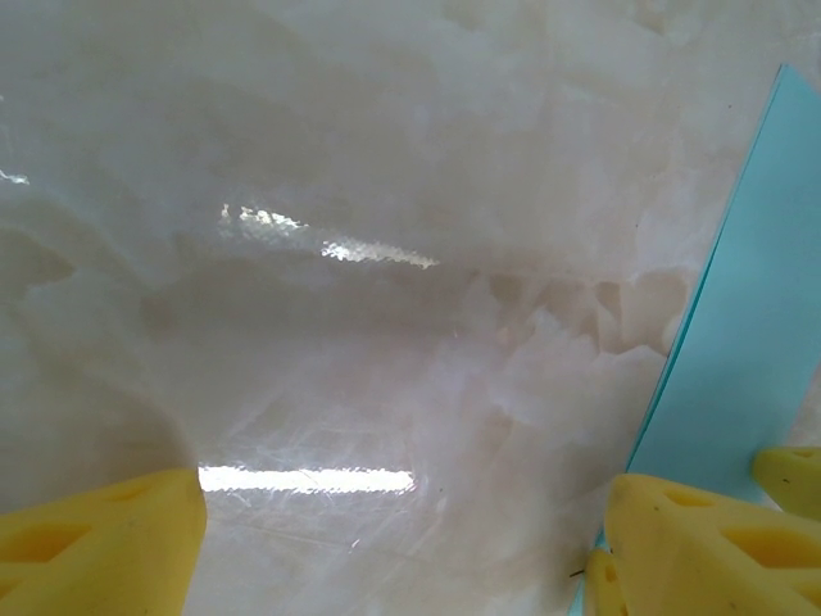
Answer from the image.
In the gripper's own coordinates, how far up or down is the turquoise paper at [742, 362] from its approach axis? 2.4 centimetres down
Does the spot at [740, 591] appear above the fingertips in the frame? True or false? False
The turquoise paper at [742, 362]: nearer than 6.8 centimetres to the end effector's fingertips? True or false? False
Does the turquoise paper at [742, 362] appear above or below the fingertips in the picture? Above
